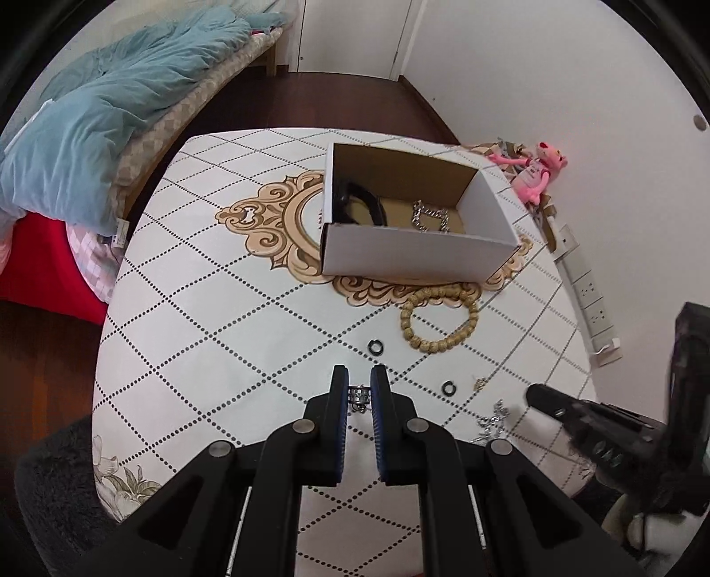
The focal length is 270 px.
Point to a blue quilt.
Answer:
(111, 111)

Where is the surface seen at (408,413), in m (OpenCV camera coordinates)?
(0.016, 0.036, 0.081)

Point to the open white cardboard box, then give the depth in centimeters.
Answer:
(413, 255), 22.6 centimeters

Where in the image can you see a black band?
[360, 200]

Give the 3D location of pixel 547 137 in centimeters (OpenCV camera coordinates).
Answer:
(65.7, -56.6, 63.8)

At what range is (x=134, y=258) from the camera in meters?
0.22

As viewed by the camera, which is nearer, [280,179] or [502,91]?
[280,179]

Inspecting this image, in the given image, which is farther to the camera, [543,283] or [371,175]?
[543,283]

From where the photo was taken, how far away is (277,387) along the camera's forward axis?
0.647 feet

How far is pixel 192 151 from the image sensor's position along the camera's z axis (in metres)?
0.31

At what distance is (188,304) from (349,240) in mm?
154

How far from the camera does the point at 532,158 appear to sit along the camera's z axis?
678mm

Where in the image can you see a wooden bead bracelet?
[439,318]

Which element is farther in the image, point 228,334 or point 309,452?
point 228,334

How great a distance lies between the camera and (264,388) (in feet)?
0.64

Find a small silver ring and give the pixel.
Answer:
(358,395)

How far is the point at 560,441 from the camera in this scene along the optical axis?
20.7 centimetres

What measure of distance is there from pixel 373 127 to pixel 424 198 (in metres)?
1.25

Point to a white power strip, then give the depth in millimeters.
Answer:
[586,293], 595 millimeters

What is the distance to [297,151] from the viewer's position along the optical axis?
0.34 m

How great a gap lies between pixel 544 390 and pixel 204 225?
35.2cm

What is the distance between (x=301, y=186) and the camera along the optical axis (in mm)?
302

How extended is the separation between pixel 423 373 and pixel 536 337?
0.508ft
